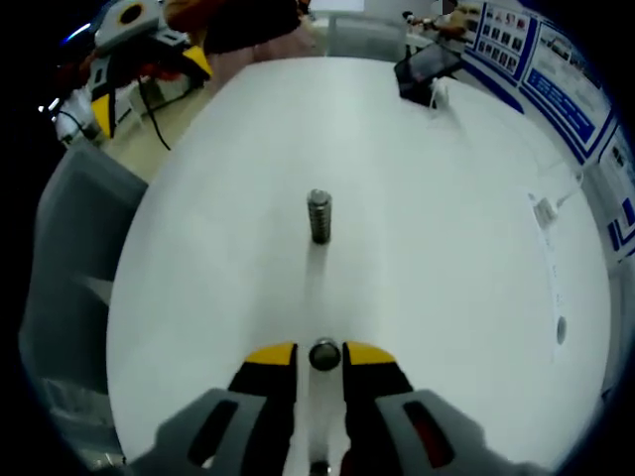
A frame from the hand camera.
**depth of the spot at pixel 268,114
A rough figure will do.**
About 26 cm.

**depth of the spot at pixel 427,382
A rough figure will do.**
About 12 cm.

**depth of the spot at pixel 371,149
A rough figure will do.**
About 22 cm.

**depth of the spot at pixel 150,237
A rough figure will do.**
About 18 cm.

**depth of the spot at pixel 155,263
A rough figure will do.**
About 17 cm.

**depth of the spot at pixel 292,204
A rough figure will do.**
About 19 cm.

